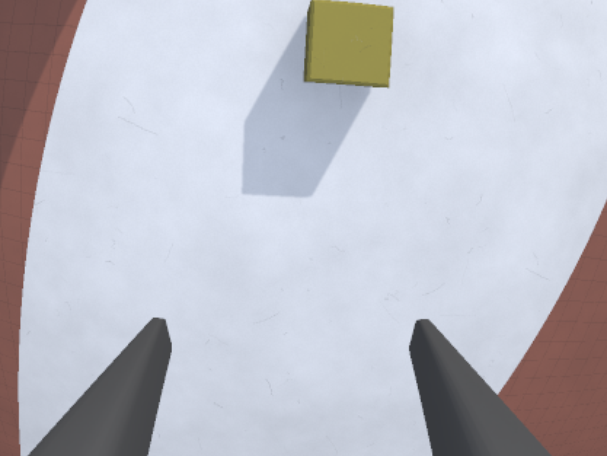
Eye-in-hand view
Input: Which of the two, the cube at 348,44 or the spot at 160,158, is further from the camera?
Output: spot at 160,158
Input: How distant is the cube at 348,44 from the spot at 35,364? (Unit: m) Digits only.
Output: 0.270
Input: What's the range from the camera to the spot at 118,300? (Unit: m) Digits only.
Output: 0.223
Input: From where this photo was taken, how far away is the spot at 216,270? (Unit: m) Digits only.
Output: 0.218
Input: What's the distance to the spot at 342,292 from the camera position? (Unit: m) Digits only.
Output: 0.225
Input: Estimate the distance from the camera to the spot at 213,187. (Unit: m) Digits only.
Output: 0.204
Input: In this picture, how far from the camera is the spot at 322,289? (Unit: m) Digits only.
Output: 0.224
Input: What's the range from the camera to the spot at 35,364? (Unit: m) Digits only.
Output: 0.238
